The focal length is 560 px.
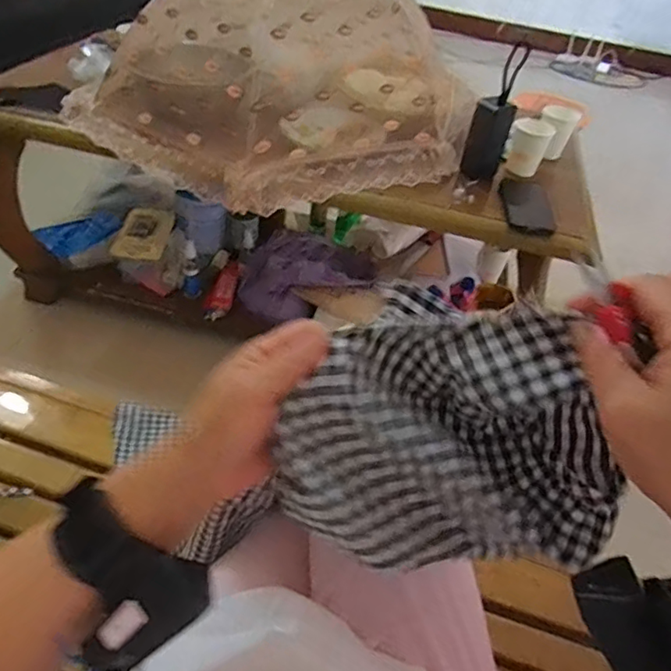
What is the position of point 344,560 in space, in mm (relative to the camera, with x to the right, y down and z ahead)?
(7, 183, 456)

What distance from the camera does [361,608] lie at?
43.0 centimetres

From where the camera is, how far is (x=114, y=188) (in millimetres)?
1420

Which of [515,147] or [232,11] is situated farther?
[515,147]

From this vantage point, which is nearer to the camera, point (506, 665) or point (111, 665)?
point (111, 665)

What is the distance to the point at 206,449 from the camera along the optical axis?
303 mm

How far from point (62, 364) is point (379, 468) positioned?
3.940ft

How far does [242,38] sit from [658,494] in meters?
0.93

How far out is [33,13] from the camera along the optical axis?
1.79 metres

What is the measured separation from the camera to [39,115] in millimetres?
1024

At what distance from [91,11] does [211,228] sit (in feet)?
4.16

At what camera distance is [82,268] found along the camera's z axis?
4.181 feet

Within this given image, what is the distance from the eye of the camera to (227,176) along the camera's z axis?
2.956ft

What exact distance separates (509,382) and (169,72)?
92.3cm

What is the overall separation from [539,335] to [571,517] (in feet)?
0.35

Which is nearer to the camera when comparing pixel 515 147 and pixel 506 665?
pixel 506 665

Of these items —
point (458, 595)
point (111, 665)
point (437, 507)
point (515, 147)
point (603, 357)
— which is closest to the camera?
point (603, 357)

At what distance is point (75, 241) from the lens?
1.28 meters

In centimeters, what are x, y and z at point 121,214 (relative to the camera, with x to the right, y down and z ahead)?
(-52.7, -29.6, 137.6)

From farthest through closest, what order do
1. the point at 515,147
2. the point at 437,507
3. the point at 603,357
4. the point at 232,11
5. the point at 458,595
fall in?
the point at 515,147 → the point at 232,11 → the point at 458,595 → the point at 437,507 → the point at 603,357

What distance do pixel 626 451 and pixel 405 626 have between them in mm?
256

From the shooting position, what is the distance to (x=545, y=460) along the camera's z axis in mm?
332

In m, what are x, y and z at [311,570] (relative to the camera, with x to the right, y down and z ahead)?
(-0.020, 0.197, 0.468)
